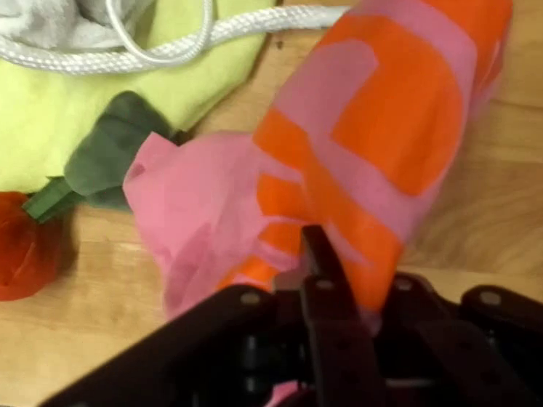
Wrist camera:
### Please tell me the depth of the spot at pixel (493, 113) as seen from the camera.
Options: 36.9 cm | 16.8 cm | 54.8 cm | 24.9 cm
36.9 cm

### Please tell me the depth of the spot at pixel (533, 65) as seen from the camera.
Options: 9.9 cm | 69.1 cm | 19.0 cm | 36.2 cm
36.2 cm

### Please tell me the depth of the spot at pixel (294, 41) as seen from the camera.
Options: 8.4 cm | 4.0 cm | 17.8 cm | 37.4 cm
37.4 cm

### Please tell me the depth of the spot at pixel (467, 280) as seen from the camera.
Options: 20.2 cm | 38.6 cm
38.6 cm

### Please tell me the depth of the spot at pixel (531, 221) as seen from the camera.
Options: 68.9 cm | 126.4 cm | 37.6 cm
37.6 cm

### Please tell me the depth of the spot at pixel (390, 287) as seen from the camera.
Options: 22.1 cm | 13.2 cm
13.2 cm

